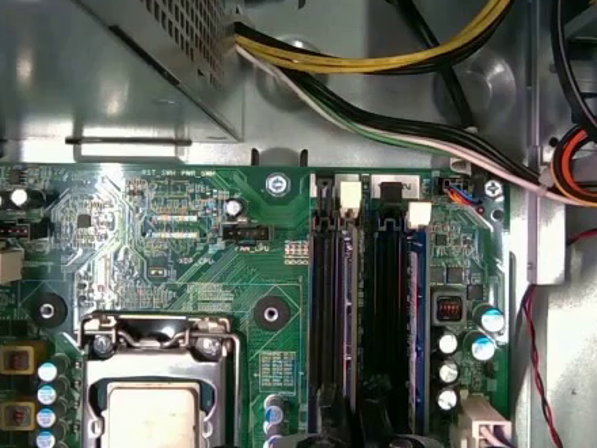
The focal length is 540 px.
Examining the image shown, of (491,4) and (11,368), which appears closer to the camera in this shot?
(491,4)

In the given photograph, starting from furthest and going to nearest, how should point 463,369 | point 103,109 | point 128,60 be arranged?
1. point 463,369
2. point 103,109
3. point 128,60

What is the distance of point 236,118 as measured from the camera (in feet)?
0.57

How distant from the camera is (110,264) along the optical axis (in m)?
0.18

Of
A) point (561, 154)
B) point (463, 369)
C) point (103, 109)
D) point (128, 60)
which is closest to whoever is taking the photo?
point (128, 60)

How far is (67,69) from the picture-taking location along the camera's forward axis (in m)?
0.09

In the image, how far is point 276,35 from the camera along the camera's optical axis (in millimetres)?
190

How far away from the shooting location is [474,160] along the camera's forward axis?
6.79 inches

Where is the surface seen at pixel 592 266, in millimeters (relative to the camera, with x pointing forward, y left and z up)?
(195, -109, -16)

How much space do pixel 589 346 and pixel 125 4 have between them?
195 mm

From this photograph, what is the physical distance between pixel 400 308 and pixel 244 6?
0.381 ft

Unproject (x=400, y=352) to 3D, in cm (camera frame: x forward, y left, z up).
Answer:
(16.7, -3.2, -4.0)

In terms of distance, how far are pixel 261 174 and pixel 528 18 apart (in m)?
0.11

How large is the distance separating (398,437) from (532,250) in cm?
9.7

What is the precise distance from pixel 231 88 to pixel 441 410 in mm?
121

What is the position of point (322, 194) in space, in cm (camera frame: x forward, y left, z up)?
(17.9, -0.8, 1.0)

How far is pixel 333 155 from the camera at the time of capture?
0.19 metres

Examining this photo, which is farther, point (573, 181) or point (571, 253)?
point (571, 253)

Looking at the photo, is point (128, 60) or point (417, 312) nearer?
point (128, 60)

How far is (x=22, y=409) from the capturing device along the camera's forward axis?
0.18 metres

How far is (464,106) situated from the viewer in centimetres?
18.5

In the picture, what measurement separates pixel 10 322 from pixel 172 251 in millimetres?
59

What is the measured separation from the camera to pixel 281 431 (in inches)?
7.15
